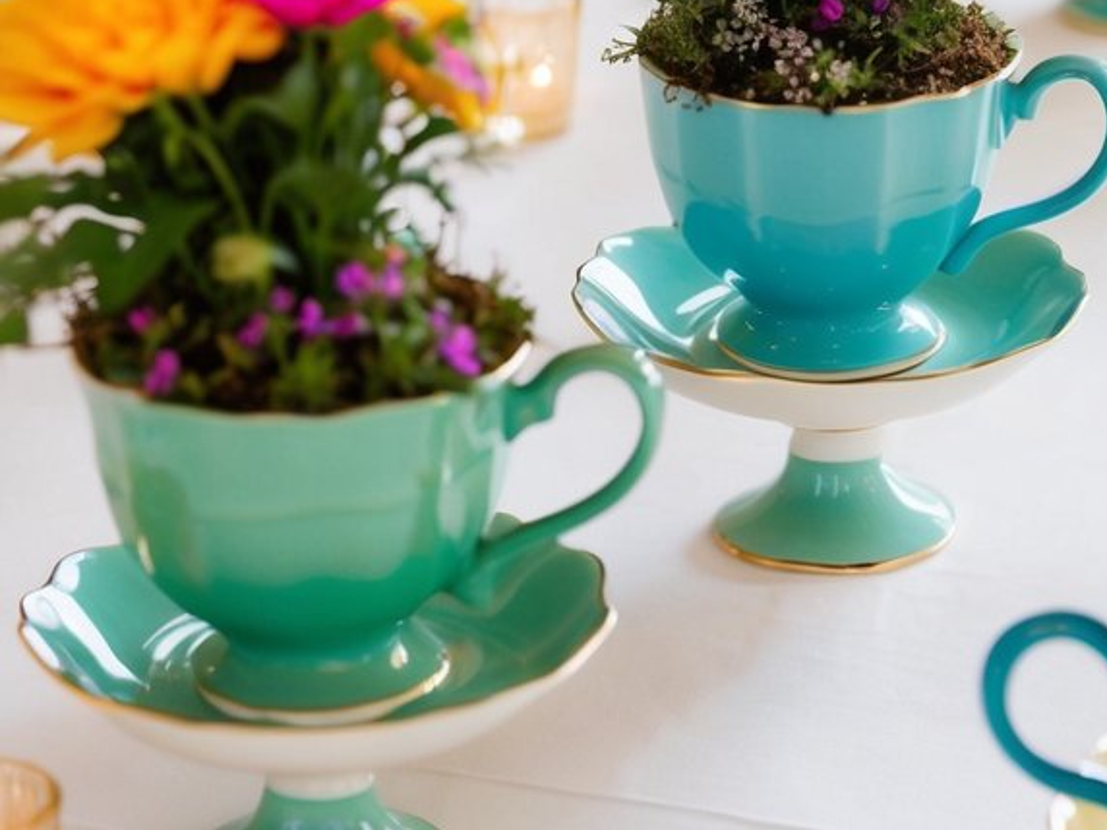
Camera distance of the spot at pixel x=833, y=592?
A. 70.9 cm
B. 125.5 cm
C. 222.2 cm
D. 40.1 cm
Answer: B.
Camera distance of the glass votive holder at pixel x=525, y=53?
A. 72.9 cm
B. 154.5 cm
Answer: B.
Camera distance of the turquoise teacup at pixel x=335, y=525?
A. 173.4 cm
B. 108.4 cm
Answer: B.
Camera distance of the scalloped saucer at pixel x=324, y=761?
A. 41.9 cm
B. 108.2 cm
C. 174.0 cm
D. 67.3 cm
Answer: B.
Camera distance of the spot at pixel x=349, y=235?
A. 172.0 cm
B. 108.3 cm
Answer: B.
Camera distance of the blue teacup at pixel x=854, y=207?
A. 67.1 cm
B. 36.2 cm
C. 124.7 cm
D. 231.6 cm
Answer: C.
